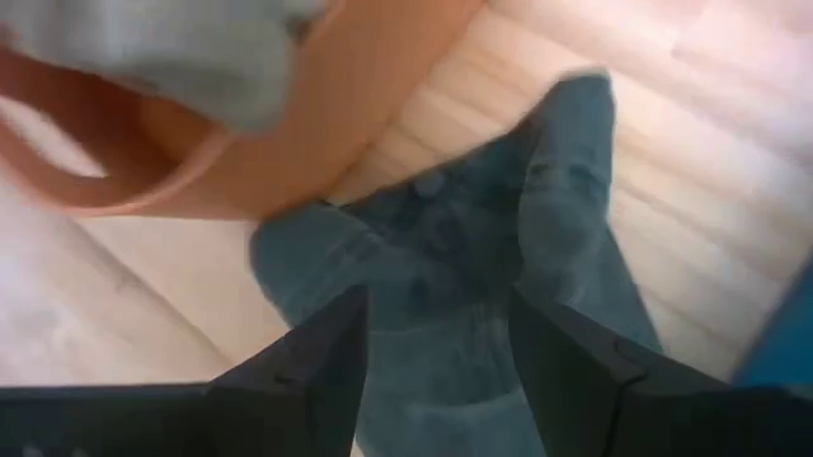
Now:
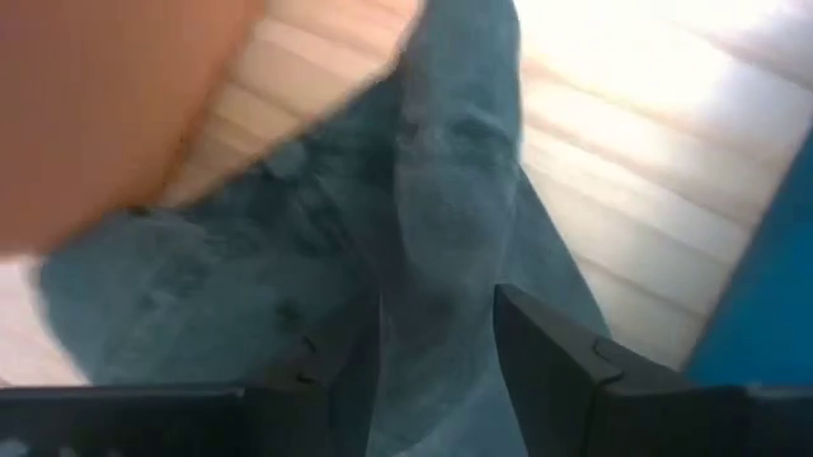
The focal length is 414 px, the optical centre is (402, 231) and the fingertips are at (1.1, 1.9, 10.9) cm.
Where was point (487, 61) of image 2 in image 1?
[594, 131]
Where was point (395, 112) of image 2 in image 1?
[514, 159]
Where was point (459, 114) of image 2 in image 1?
[575, 163]
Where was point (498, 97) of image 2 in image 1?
[598, 156]
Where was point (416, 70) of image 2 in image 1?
[547, 129]
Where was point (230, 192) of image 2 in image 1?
[383, 201]
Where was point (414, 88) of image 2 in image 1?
[547, 143]
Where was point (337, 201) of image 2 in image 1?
[459, 218]
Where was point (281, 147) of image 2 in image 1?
[426, 175]
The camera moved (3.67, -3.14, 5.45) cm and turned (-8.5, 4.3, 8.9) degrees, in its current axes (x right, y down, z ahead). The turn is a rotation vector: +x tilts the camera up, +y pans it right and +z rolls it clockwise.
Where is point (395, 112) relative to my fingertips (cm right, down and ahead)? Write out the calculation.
Match in image 1: (514, 159)
Lens distortion: small
Corrected for the turn = (514, 159) rotated by (8.5, -4.3, -8.9) degrees = (468, 81)
Disparity in x = 468 - 395 = 73 px
Pixels from centre = 468 - 402 = 66 px
Depth = (focal length · move right - pixels from centre · move ahead) / disparity = (414 · 3.67 - 66 · 5.45) / 73 = (1519.38 - 359.7) / 73 = 1159.68 / 73 = 15.9 cm
Right of the camera = (x - centre x) · depth / focal length = (395 - 402) · 15.9 / 414 = -0.3 cm
Down from the camera = (y - centre y) · depth / focal length = (112 - 231) · 15.9 / 414 = -4.6 cm
From the fingertips = (right, down, depth) - fingertips = (-0.3, -4.6, 15.9) - (1.1, 1.9, 10.9) = (-1.4, -6.5, 5.0) cm
Between the fingers? no
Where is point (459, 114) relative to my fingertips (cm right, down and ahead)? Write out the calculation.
Match in image 1: (575, 163)
Lens distortion: small
Corrected for the turn = (575, 163) rotated by (8.5, -4.3, -8.9) degrees = (528, 77)
Disparity in x = 528 - 459 = 69 px
Pixels from centre = 528 - 402 = 126 px
Depth = (focal length · move right - pixels from centre · move ahead) / disparity = (414 · 3.67 - 126 · 5.45) / 69 = (1519.38 - 686.7) / 69 = 832.68 / 69 = 12.1 cm
Right of the camera = (x - centre x) · depth / focal length = (459 - 402) · 12.1 / 414 = 1.7 cm
Down from the camera = (y - centre y) · depth / focal length = (114 - 231) · 12.1 / 414 = -3.4 cm
From the fingertips = (right, down, depth) - fingertips = (1.7, -3.4, 12.1) - (1.1, 1.9, 10.9) = (0.6, -5.3, 1.2) cm
Between the fingers? no
